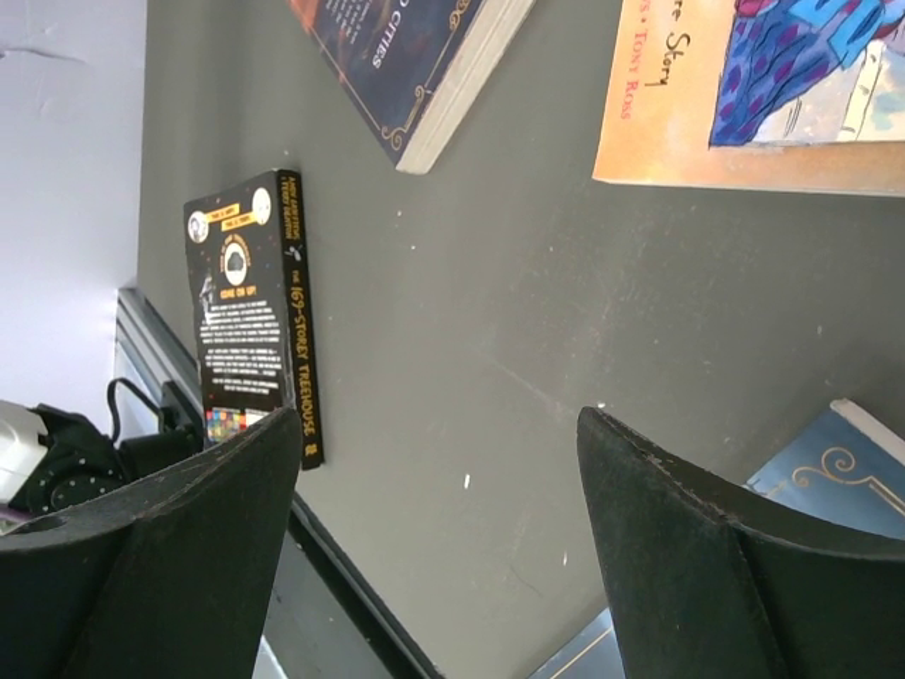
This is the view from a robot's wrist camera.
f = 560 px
Prompt: Q: lateral offset of the orange-brown book at x=778, y=95 from the end effector's fingertips. Report lengths in centimeters.
Response: right 9.8

Prompt: Figure out the distance from the fingertips to the dark book at x=840, y=473. Report lengths in centimeters. Digits only.
Response: 11.0

Prompt: So how far away from us is the orange-brown book at x=778, y=95 in this picture in centimeters? Digits only.
Response: 15.8

